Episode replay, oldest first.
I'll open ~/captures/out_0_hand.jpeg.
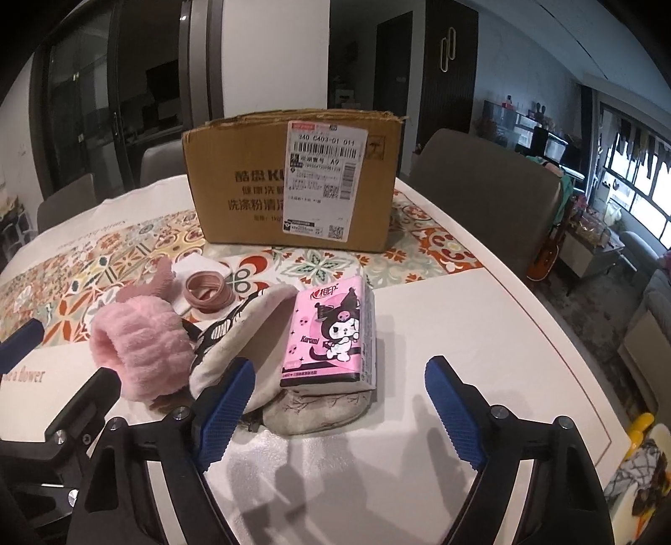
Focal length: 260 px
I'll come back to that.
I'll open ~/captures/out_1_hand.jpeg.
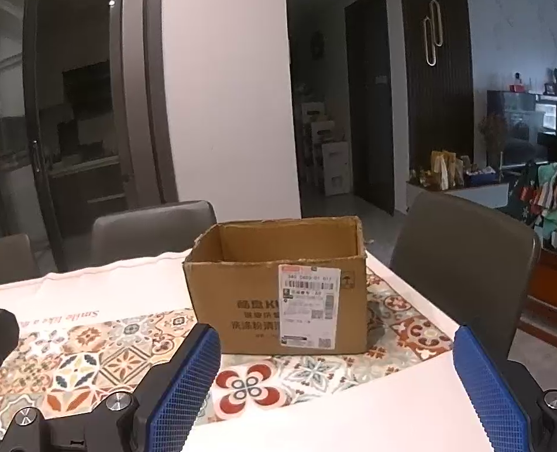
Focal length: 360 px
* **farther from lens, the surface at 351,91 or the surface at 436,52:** surface at 351,91
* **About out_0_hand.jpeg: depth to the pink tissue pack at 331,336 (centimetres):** 14.3
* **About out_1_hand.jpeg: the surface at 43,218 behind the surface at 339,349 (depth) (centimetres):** 116.3
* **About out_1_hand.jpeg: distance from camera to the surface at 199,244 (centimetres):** 51.6
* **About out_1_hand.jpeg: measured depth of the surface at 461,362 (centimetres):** 10.0
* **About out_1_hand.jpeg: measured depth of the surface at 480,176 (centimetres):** 245.7
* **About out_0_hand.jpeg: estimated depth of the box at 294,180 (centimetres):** 23.8
